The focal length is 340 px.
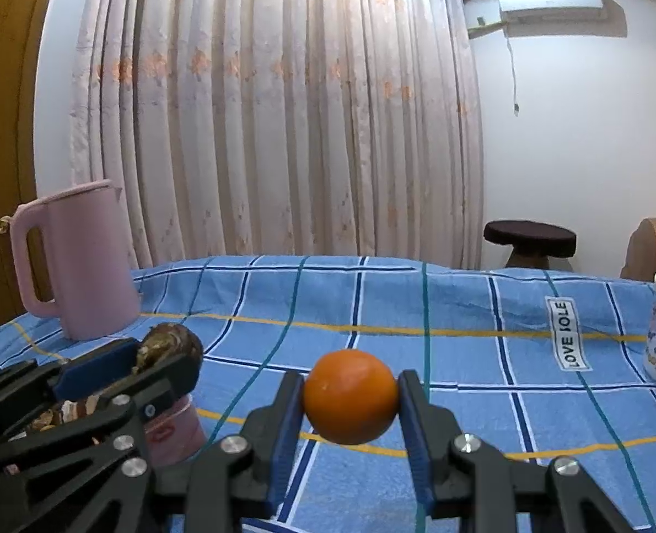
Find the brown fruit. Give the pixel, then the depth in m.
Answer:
(168, 351), 0.144 m

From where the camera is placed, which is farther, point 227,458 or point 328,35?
point 328,35

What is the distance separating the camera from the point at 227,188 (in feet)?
3.85

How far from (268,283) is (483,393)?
28.7 cm

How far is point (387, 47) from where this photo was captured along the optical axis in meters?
1.50

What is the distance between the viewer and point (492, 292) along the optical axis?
0.33m

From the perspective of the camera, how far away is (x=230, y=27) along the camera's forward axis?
1.00 m

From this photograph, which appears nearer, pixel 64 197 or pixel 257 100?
pixel 64 197

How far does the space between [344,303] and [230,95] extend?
1.05 meters

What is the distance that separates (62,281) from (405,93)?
1802mm

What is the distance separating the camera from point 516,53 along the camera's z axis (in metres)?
1.84

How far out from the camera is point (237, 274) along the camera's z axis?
0.45 m

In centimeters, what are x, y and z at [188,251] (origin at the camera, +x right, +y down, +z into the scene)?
(-47.1, -5.8, 107.6)

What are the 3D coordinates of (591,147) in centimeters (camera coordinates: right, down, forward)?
(176.2, -86.6, 167.2)

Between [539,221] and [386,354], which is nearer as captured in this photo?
[386,354]

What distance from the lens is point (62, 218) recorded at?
34.5 cm

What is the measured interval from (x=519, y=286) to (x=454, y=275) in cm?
7.5

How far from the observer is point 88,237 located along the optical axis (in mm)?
372
